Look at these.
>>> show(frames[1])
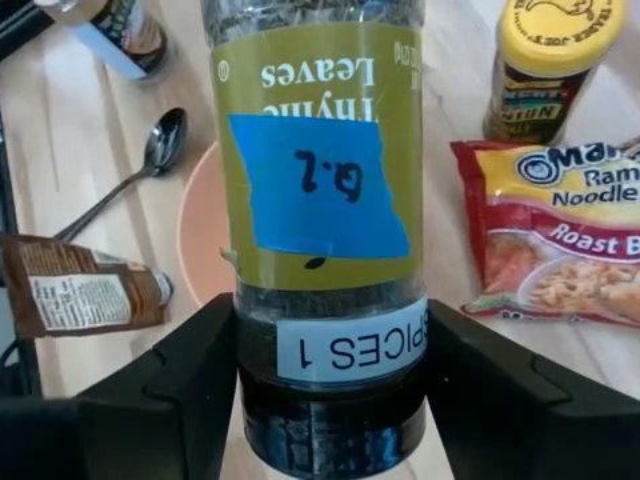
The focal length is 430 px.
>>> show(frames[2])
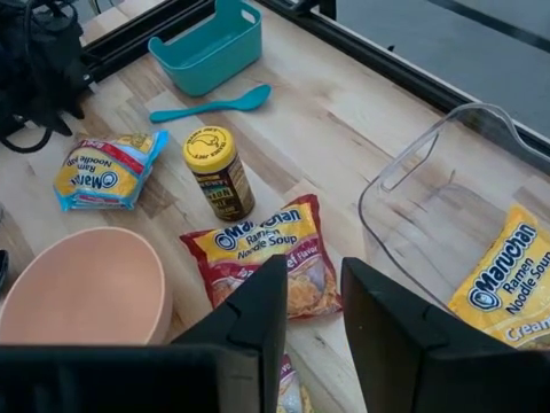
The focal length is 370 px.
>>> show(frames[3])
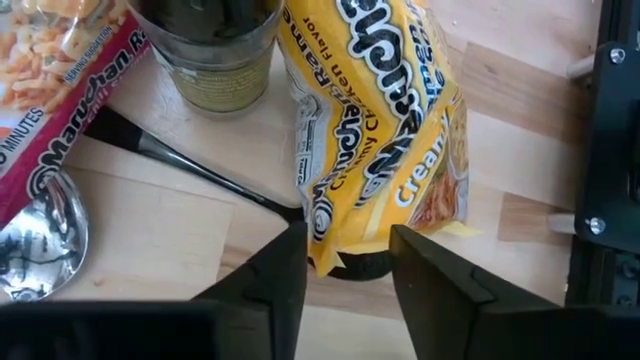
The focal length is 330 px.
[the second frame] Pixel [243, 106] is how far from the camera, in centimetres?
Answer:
51.3 centimetres
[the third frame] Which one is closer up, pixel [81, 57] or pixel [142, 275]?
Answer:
pixel [81, 57]
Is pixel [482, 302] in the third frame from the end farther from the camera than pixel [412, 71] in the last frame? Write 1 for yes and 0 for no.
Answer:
1
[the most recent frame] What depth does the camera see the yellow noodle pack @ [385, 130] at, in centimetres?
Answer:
10.6 centimetres
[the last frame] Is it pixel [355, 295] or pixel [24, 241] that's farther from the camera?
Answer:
pixel [355, 295]
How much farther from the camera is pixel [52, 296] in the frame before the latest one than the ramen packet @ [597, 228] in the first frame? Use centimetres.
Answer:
13.7 centimetres
